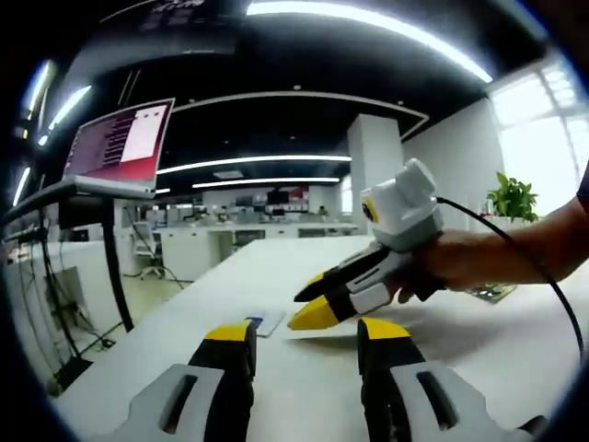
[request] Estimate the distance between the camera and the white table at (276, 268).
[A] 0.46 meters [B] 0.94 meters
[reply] A
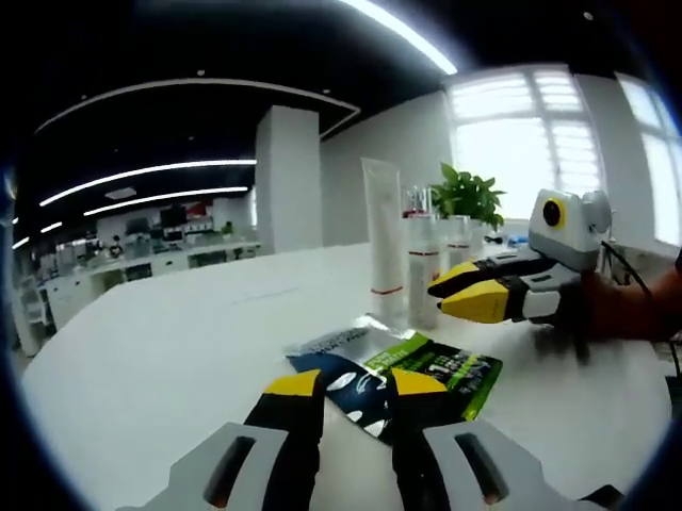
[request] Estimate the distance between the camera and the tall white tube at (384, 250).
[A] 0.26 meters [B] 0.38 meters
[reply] A
